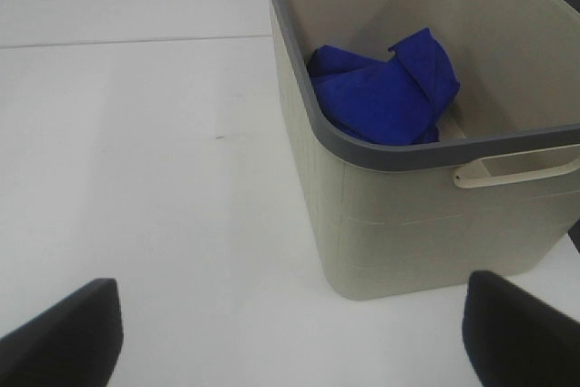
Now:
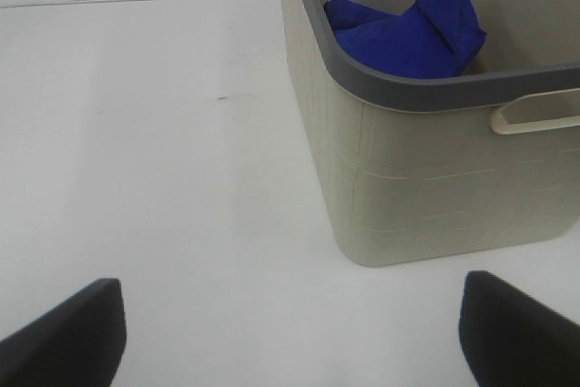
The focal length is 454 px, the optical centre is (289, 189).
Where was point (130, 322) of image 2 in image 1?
[135, 352]
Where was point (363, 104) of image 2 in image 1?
[344, 163]
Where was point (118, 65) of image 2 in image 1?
[123, 105]
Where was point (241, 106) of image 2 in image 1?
[237, 145]
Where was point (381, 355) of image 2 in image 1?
[365, 381]
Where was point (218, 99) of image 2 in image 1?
[215, 138]
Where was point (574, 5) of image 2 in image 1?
[535, 63]
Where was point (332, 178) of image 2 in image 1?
[320, 218]
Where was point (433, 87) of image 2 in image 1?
[402, 153]
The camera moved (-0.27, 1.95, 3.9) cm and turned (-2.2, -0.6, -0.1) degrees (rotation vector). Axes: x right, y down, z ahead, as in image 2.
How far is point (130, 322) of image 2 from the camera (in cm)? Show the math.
In image 1: (135, 352)
Lens distortion: small
With the camera's turn undone = (135, 352) rotated by (2.2, 0.6, 0.1) degrees = (142, 332)
Parallax in x = 142 − 130 = 12 px
Pixels from centre = 142 − 289 = -147 px
Depth = (focal length × move right − pixels from centre × move ahead) ÷ parallax = (454 × (-0.27) − (-147) × 3.9) ÷ 12 = (-122.58 − (-573.3)) ÷ 12 = 450.72 ÷ 12 = 37.6 cm
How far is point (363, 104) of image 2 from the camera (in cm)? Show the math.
In image 1: (344, 163)
Lens distortion: small
With the camera's turn undone = (344, 163) rotated by (2.2, 0.6, 0.1) degrees = (349, 146)
Parallax in y = 146 − 104 = 42 px
Pixels from centre = 146 − 189 = -43 px
Depth = (focal length × move down − pixels from centre × move ahead) ÷ parallax = (454 × 1.95 − (-43) × 3.9) ÷ 42 = (885.3 − (-167.7)) ÷ 42 = 1053 ÷ 42 = 25.1 cm
